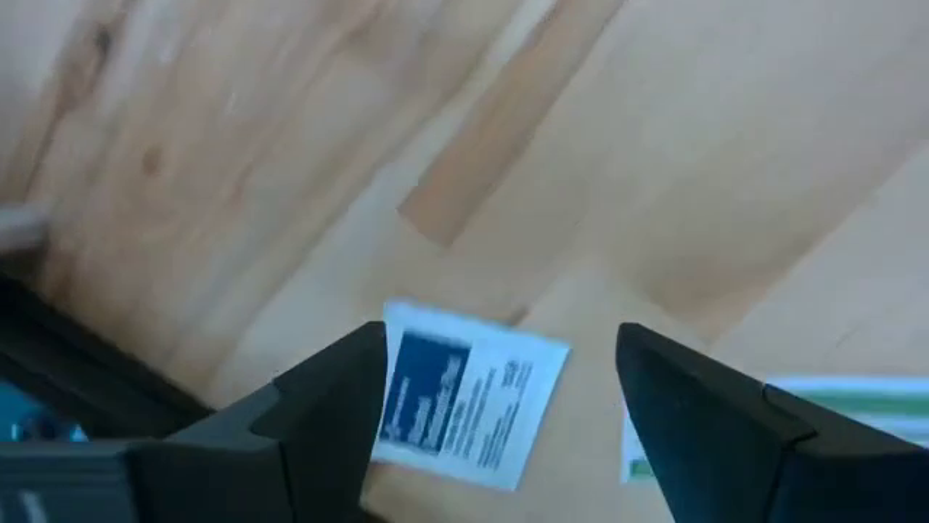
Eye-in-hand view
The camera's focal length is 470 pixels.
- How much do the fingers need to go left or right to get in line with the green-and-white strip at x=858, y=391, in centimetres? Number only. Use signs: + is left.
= -9.8
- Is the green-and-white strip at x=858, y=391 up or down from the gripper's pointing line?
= down
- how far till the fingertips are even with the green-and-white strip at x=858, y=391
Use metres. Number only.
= 0.013
